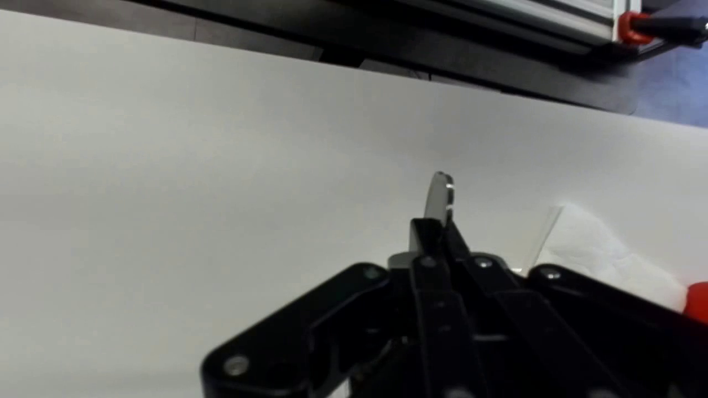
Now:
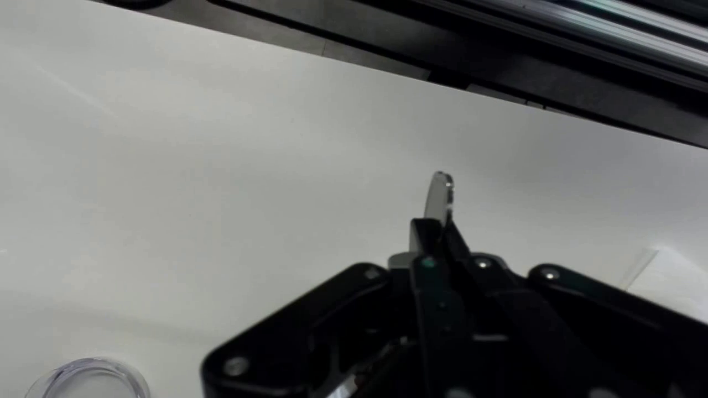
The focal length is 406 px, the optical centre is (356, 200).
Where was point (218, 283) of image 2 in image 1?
[130, 330]
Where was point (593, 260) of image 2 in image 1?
[512, 225]
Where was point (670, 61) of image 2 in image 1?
[552, 27]
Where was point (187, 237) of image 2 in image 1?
[77, 284]
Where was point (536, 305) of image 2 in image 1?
on the gripper
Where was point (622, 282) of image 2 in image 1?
[538, 241]
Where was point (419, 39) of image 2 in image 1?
[316, 16]
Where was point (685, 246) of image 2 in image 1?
[582, 199]
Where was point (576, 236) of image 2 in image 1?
[495, 206]
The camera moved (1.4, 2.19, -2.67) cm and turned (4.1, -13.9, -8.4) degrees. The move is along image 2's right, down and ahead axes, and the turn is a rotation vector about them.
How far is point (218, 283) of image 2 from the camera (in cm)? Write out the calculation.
In image 1: (130, 330)
Lens distortion: small
With the camera's turn undone = (130, 330) rotated by (-4.1, 13.9, 8.4) degrees = (225, 323)
Parallax in y = 323 − 283 = 40 px
Pixels from centre = 323 − 200 = 123 px
Depth = (focal length × move down − pixels from centre × move ahead) / parallax = (406 × 2.19 − 123 × (-2.67)) / 40 = (889.14 − (-328.41)) / 40 = 1217.55 / 40 = 30.4 cm
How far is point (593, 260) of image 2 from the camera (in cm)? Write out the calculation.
In image 1: (512, 225)
Lens distortion: small
With the camera's turn undone = (512, 225) rotated by (-4.1, 13.9, 8.4) degrees = (633, 294)
Parallax in x = 633 − 593 = 40 px
Pixels from centre = 633 − 356 = 277 px
Depth = (focal length × move right − pixels from centre × move ahead) / parallax = (406 × 1.4 − 277 × (-2.67)) / 40 = (568.4 − (-739.59)) / 40 = 1307.99 / 40 = 32.7 cm
